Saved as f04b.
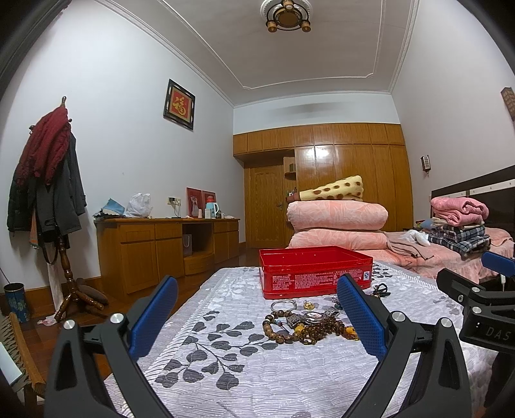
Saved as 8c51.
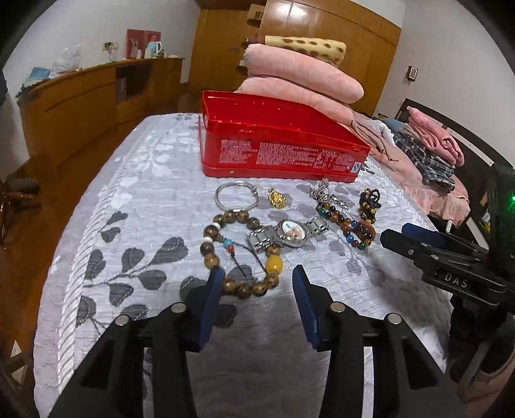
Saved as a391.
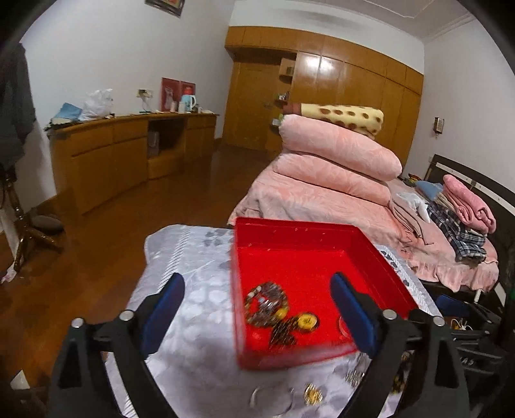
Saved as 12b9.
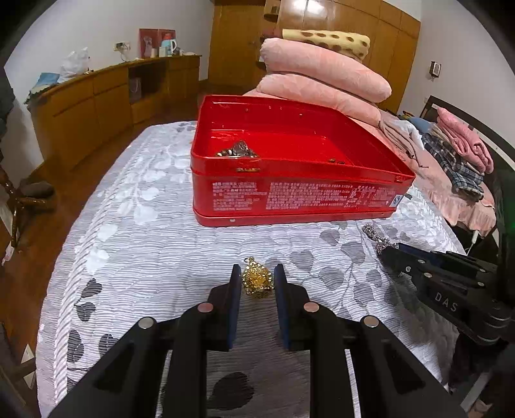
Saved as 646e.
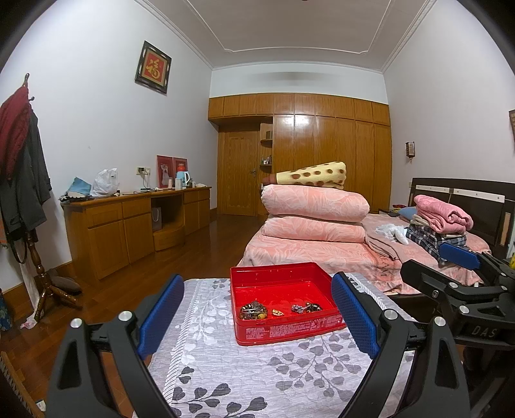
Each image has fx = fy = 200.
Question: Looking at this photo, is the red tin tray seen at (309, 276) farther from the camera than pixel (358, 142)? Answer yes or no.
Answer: no

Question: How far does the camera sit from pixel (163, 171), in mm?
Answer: around 2484 mm

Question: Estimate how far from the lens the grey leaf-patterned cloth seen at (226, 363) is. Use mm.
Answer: around 269 mm

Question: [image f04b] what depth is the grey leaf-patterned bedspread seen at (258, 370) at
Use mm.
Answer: around 160 mm

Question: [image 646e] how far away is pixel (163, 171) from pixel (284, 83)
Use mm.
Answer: around 2751 mm

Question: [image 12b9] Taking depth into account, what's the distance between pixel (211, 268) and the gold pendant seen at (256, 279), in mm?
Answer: around 41 mm

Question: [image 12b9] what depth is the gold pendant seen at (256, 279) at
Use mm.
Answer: around 122 mm

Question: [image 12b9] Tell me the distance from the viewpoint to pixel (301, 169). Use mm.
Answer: around 143 mm

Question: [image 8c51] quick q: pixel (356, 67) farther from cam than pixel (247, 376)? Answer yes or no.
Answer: yes

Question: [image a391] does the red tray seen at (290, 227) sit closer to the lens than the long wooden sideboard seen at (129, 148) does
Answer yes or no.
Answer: yes

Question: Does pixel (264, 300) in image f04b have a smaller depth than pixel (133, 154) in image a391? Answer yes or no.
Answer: yes

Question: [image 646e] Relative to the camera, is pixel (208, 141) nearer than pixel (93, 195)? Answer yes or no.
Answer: no

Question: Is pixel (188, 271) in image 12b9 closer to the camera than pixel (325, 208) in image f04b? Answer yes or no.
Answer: yes

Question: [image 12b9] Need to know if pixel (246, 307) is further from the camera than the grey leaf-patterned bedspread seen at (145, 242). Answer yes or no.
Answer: no

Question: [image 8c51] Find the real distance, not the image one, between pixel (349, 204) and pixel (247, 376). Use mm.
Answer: around 237 mm

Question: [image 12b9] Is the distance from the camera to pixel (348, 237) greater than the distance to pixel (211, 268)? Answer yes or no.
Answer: yes

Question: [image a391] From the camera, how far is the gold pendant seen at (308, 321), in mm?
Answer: around 232 mm

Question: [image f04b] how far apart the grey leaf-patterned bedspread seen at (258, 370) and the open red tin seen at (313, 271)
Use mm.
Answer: around 239 mm

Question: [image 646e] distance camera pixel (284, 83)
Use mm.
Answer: around 3149 mm

